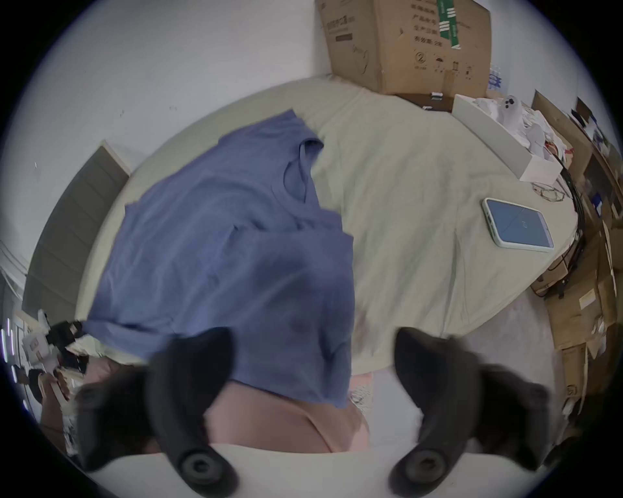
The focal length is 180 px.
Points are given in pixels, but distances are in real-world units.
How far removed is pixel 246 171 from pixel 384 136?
26.1cm

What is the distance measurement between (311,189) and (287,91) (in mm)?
683

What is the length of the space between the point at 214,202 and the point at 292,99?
483 millimetres

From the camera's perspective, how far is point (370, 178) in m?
0.23

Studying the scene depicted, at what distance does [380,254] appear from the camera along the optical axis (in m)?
0.18

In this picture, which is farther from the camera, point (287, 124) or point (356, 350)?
point (287, 124)

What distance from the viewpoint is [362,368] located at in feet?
0.46

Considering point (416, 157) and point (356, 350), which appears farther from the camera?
point (416, 157)

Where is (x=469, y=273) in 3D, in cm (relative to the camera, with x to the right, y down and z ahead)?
(16.8, 2.5, 14.8)

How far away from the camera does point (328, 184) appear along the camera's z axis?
241mm

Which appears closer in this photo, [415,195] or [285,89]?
[415,195]

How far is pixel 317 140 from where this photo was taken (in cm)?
28.7

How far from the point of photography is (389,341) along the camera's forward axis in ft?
0.47

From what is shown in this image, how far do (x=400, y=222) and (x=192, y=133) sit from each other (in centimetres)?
91.9

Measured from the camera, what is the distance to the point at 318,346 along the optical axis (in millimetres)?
172

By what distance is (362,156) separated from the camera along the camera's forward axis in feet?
0.85

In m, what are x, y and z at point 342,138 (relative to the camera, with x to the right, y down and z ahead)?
(0.057, -0.204, 0.296)

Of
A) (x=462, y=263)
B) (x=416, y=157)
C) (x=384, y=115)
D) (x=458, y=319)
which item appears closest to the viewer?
(x=458, y=319)

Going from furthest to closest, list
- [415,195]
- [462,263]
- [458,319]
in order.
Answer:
1. [415,195]
2. [462,263]
3. [458,319]

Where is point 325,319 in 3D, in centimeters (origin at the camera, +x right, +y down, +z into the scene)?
(1.5, 7.3, 18.4)

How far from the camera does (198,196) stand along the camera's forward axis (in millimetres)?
322

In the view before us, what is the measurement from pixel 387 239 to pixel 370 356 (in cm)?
12.0

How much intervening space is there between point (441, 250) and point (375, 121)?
309 mm
